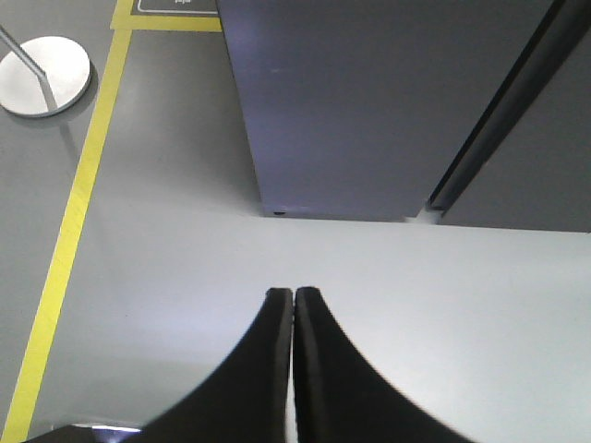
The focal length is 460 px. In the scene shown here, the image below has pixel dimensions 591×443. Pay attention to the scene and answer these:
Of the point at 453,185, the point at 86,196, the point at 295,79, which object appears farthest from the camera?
the point at 86,196

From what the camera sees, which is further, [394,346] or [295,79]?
[394,346]

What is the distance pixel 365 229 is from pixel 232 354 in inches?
41.68

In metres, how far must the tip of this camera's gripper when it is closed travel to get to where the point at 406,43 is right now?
0.523

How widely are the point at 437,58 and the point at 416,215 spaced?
541mm

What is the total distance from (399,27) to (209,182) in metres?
0.760

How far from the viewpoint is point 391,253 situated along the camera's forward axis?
1.102 meters

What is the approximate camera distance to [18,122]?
1326 millimetres

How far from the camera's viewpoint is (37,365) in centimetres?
104.9

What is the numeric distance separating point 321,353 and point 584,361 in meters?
1.141

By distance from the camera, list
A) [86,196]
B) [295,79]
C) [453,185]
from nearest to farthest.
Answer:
[295,79], [453,185], [86,196]

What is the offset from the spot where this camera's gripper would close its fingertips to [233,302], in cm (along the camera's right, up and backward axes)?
(-13.9, -19.5, -95.6)

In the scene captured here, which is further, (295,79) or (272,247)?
(272,247)

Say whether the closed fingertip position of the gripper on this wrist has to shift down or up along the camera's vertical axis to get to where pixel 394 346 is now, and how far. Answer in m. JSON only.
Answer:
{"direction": "down", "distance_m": 0.281}

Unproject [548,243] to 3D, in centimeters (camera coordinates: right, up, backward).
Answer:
(61.1, -8.6, -109.0)

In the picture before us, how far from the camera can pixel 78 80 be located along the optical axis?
1.327 meters

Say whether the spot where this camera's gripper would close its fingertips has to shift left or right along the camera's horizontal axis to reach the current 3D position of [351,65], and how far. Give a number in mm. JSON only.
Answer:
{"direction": "right", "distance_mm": 79}

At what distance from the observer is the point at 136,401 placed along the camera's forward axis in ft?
3.283

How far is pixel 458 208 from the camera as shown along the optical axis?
3.334 feet

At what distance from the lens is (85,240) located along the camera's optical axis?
1.164 m

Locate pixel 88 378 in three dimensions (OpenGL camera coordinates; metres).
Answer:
(-0.453, -0.383, -1.027)

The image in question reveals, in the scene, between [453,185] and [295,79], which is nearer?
[295,79]

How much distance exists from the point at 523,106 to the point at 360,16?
12.09 inches

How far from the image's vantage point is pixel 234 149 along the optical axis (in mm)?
1236

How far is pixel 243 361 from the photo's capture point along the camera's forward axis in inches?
3.21

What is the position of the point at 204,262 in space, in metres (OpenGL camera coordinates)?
(-0.214, -0.136, -1.119)

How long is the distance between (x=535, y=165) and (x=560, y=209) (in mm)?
240
